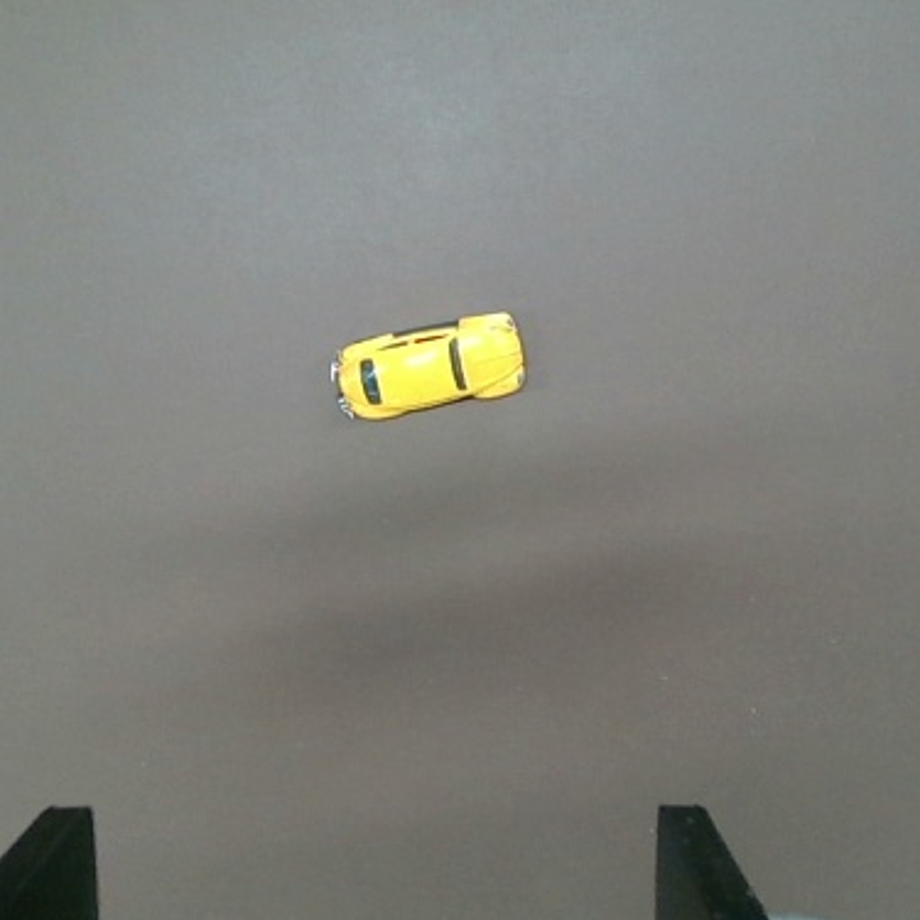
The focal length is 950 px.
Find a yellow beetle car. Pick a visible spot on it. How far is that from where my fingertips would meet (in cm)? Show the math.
Where the fingertips would meet: at (379, 821), depth: about 16.4 cm
Yellow beetle car: at (391, 376), depth: about 53.5 cm
Ahead = object depth - fingertip depth = 53.5 - 16.4 = 37.1 cm
Right of the fingertips: about -1.7 cm
Down from the fingertips: about -11.0 cm
Total distance = sqrt(ahead^2 + right^2 + down^2) = sqrt(37.1^2 + (-1.7)^2 + (-11.0)^2) = 38.7 cm
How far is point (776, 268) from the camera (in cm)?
54.4
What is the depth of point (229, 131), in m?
0.536
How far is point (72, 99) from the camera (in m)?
0.534
